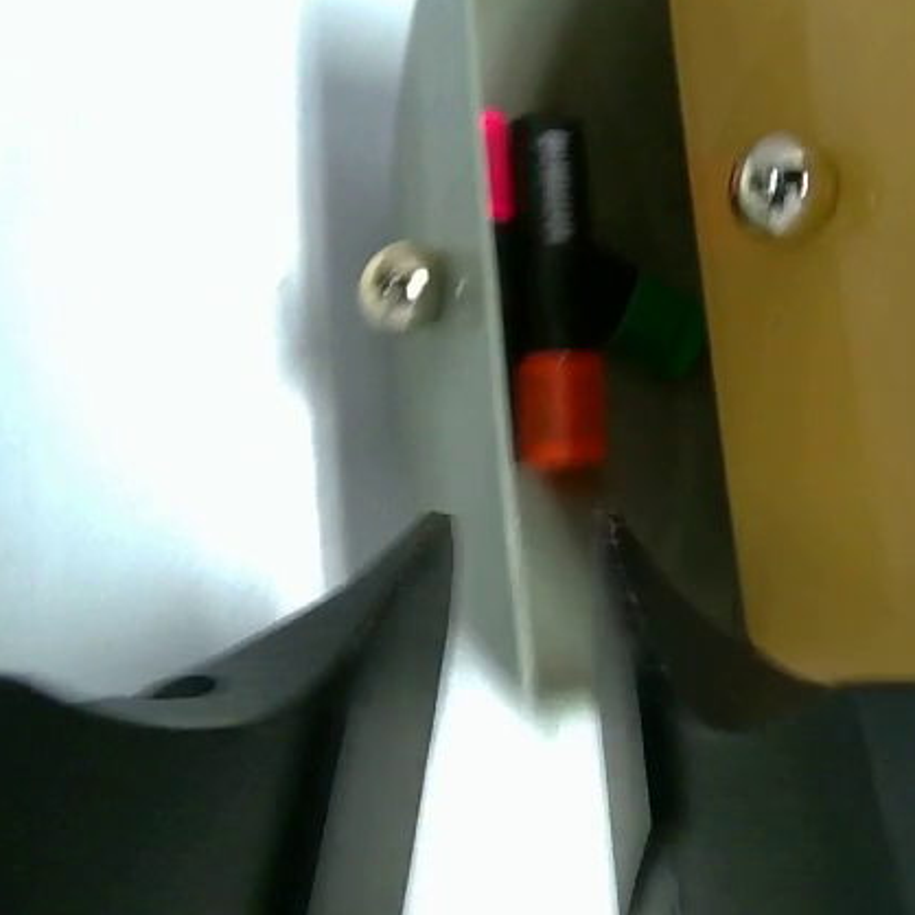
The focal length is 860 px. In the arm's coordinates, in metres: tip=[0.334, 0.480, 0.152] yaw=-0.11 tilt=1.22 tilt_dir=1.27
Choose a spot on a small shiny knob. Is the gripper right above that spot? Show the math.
Small shiny knob: at (782, 180)
Going straight down, the gripper lands at: (337, 599)
Error right in the image ~ 0.052 m
Error up in the image ~ 0.077 m
Image right, in the arm's axes = (cos(yaw), sin(yaw)) = (cos(-0.11), sin(-0.11)) = (0.994, -0.110)
Image up, in the arm's axes = (-sin(yaw), cos(yaw)) = (0.110, 0.994)
Move = error right * image right + error up * image up = 0.052 * (0.994, -0.110) + 0.077 * (0.110, 0.994) = (0.060, 0.071) m
New position = tip + move = (0.334, 0.480) + (0.060, 0.071) = (0.394, 0.551) m
Distance to move = sqrt(0.060**2 + 0.071**2) = 0.093 m
Lined up (within 0.02 m)? 0.093 >= 0.02, so no
